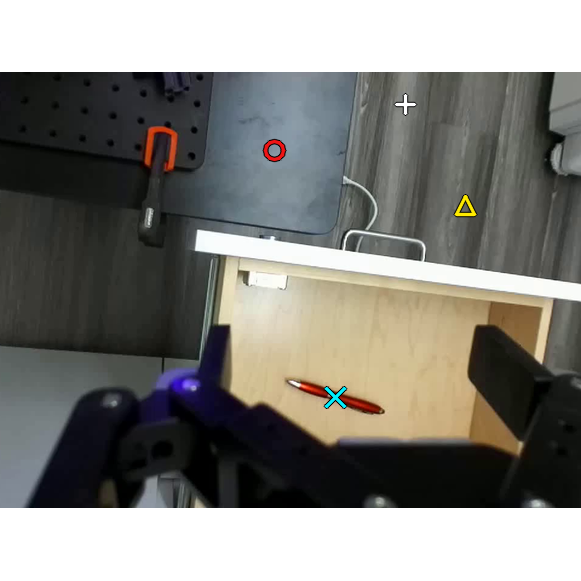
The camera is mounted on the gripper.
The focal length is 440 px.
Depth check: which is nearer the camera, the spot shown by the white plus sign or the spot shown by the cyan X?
the spot shown by the cyan X
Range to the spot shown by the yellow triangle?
135.1 centimeters
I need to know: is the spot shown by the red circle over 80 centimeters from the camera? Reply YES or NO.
NO
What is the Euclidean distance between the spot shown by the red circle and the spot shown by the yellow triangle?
103.9 centimeters
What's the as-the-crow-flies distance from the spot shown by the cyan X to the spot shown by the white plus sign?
102.2 centimeters
